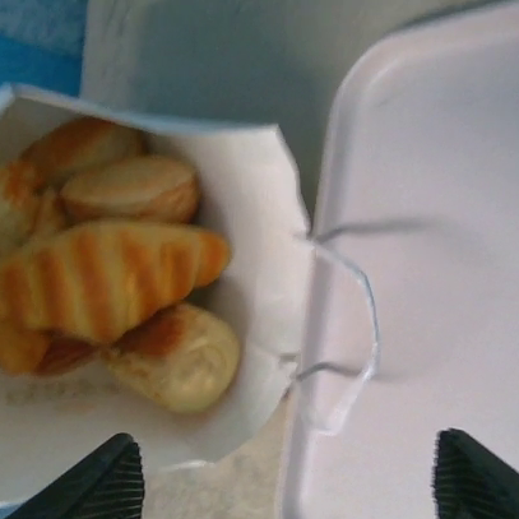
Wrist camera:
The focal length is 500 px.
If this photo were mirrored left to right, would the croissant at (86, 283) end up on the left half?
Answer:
No
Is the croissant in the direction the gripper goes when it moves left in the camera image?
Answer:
Yes
